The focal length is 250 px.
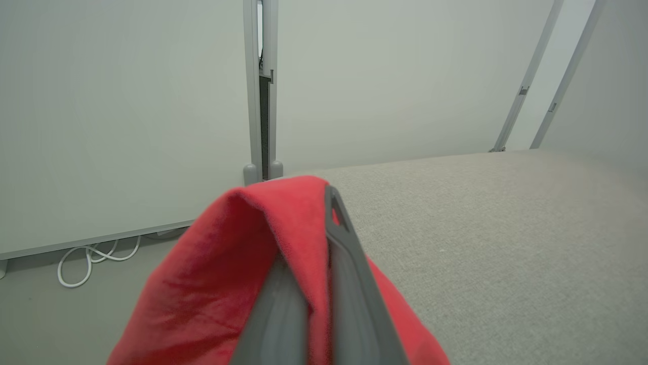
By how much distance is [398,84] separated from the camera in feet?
2.566

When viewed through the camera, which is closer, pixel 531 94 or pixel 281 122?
pixel 281 122

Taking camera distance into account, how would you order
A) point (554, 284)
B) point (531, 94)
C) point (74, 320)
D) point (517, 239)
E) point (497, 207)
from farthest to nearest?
point (531, 94), point (74, 320), point (497, 207), point (517, 239), point (554, 284)

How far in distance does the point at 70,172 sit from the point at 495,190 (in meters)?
0.890

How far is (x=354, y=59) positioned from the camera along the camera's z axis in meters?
0.686

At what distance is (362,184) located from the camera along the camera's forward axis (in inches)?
16.39

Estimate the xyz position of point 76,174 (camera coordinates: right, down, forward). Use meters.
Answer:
(-0.568, -0.014, 0.552)

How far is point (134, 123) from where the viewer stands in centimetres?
55.4

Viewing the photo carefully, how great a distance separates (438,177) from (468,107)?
67.8cm

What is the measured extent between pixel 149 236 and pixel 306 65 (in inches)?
27.36

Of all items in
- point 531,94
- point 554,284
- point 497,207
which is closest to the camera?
point 554,284

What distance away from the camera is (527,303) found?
0.231 meters

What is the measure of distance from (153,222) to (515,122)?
145.7 centimetres

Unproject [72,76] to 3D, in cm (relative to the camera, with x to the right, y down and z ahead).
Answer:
(-49.7, -20.8, 47.0)

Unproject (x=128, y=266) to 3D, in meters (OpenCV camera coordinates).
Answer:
(-0.529, 0.236, 0.662)

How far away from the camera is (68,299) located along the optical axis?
0.562m

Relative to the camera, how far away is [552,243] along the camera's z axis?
31.4 cm

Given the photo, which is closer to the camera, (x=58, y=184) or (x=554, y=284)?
(x=554, y=284)

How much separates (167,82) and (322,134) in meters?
0.420

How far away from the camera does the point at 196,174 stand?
0.669 m

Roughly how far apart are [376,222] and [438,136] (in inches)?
31.05

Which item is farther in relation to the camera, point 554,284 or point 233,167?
point 233,167

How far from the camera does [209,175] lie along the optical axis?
0.686 metres
